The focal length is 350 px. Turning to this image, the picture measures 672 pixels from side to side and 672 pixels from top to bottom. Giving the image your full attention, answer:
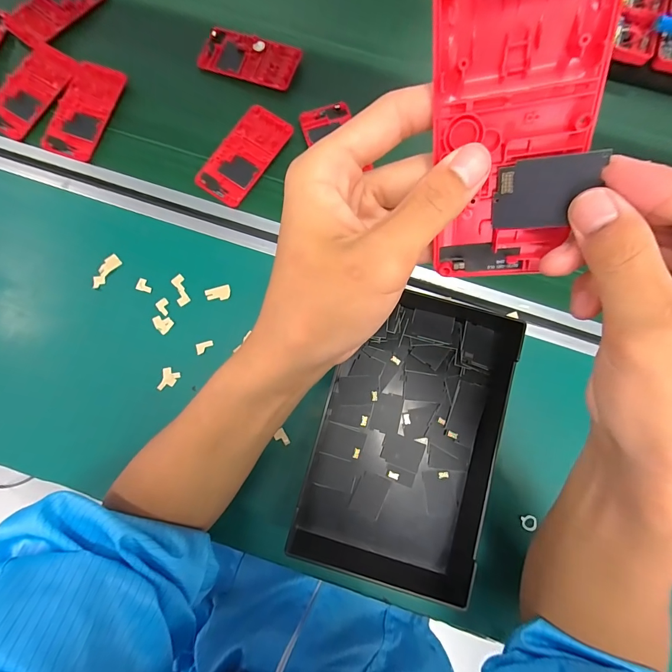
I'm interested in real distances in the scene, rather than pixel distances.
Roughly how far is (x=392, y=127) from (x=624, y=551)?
24.6cm

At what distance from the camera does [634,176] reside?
132 mm

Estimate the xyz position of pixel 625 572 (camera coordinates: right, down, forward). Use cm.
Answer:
(16.0, 13.1, 19.5)

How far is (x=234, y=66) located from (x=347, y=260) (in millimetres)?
444

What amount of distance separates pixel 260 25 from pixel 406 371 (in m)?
0.51

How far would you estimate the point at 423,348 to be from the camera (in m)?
0.36

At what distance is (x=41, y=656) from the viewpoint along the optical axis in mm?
180

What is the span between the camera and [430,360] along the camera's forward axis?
35.9 centimetres

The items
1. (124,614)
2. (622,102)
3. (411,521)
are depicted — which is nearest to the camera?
(124,614)

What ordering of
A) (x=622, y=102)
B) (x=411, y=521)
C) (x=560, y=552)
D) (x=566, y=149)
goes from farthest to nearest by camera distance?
(x=622, y=102), (x=411, y=521), (x=560, y=552), (x=566, y=149)

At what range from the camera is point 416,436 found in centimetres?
35.6

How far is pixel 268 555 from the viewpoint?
35.4cm

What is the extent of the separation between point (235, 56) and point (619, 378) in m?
0.53

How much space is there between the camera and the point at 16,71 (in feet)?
1.44

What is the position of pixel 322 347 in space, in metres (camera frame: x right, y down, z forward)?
(-0.006, 0.005, 0.160)

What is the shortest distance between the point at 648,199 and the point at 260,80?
456mm

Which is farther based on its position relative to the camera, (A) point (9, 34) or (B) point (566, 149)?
(A) point (9, 34)

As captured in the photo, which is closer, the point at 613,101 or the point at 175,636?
the point at 175,636

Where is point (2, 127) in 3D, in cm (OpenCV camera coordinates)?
(-40.4, -25.3, 42.6)

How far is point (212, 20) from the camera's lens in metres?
0.46

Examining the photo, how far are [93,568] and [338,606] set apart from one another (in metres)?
0.27

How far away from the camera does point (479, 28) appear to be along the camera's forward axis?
136 mm
